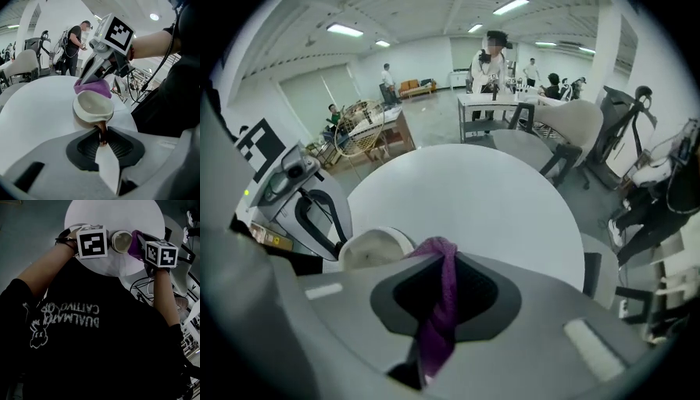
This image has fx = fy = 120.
**Question:** Say the depth of the round white table at x=497, y=204.
**Answer:** 0.18 m

**Question:** is the spot at x=384, y=193 more distant from the lens than the spot at x=447, y=93
True or false?
**Answer:** false

**Question:** Estimate the camera's range to the spot at x=405, y=109.
**Answer:** 2.96 m

